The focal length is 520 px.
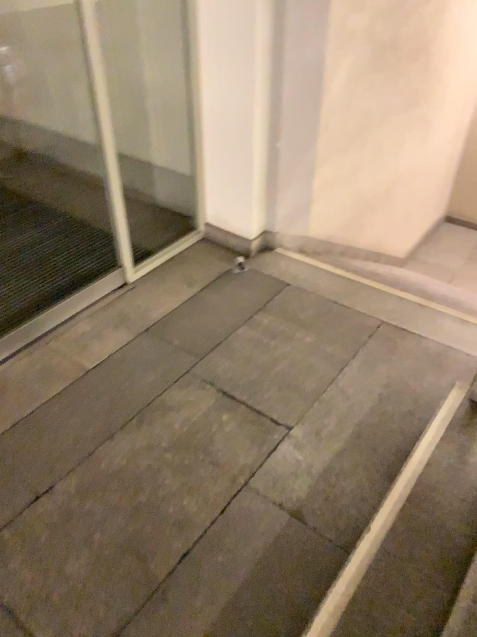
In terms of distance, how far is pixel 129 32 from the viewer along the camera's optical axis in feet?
10.5

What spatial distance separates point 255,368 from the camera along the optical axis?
239 centimetres

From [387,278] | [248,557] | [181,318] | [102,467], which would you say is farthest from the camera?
[387,278]

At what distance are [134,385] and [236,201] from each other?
1296 mm

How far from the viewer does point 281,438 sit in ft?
6.82

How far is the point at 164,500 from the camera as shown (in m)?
1.86

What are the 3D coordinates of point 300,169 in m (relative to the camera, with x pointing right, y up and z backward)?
(0.41, 0.93, -3.42)

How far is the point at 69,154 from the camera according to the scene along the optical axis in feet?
13.2

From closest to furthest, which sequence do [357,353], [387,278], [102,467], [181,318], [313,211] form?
[102,467], [357,353], [181,318], [387,278], [313,211]

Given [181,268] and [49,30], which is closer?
[181,268]

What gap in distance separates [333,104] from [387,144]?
43.6 inches

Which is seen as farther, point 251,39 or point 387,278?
point 387,278

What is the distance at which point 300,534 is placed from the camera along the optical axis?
5.73 ft

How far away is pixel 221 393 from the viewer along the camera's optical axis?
227cm

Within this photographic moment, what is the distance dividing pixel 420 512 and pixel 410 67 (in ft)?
11.9

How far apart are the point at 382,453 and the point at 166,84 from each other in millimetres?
2378

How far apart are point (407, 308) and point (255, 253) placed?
972mm

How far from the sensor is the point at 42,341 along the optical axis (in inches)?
100

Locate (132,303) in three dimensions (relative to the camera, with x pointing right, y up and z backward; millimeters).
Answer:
(-561, 43, -2777)

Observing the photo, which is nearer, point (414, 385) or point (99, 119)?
point (414, 385)

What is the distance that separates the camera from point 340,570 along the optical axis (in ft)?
5.31

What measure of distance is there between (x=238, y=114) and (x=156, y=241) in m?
0.98

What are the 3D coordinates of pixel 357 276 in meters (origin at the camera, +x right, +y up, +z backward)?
(0.74, 0.22, -3.23)
